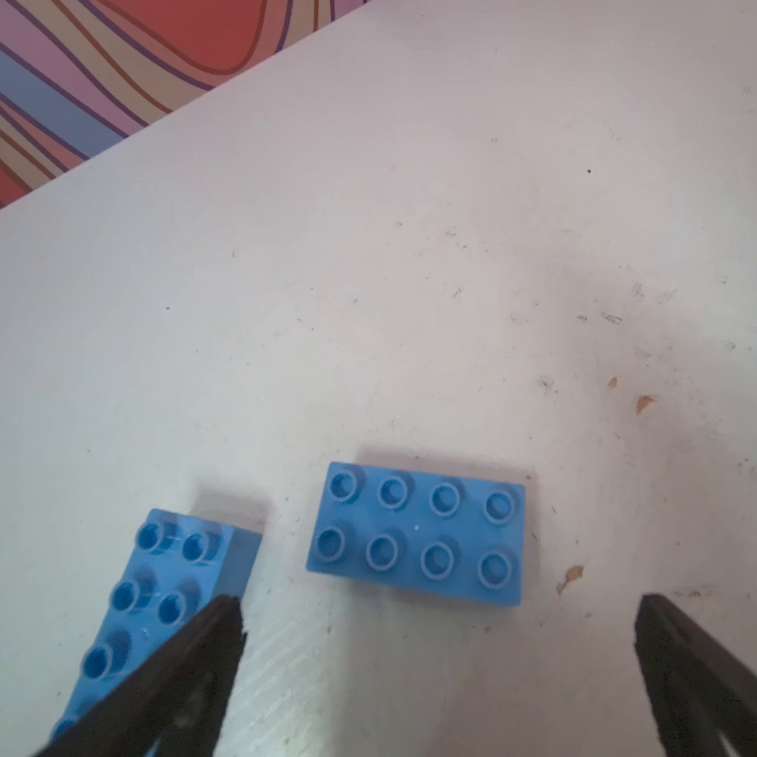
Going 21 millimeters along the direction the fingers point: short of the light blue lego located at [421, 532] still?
Yes

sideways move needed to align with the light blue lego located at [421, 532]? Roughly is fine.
Left 2 millimeters

